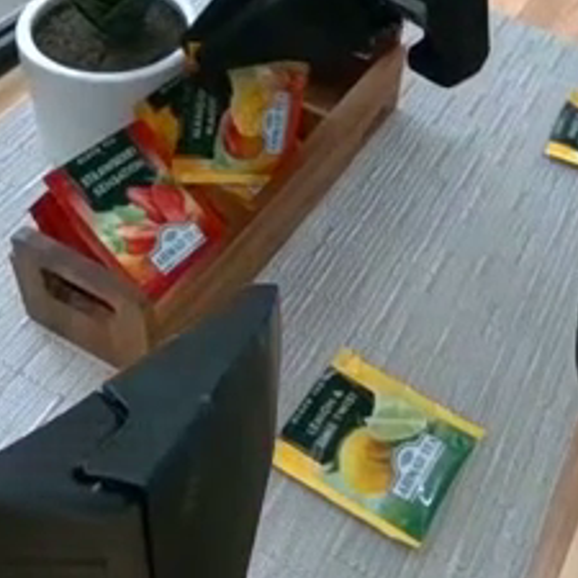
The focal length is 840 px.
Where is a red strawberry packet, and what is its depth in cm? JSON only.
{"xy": [140, 219], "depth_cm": 37.3}
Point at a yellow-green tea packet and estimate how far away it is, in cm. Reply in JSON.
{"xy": [373, 445], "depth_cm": 36.5}
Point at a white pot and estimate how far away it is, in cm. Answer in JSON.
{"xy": [83, 98], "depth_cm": 41.8}
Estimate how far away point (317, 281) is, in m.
0.43
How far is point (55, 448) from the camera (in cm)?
6.5
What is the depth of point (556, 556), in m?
0.34
